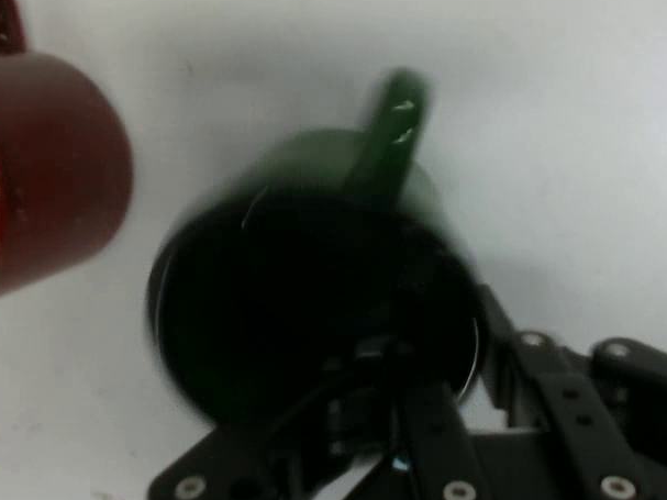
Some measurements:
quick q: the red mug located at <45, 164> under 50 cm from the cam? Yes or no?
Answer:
Yes.
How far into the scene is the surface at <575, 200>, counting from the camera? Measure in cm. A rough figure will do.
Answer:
23 cm.
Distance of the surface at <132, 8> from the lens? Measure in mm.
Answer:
242 mm.
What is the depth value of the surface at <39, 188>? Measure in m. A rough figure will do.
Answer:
0.20 m.
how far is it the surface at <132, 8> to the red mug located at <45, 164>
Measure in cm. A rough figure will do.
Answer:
7 cm.
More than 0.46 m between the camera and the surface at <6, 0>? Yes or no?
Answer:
No.
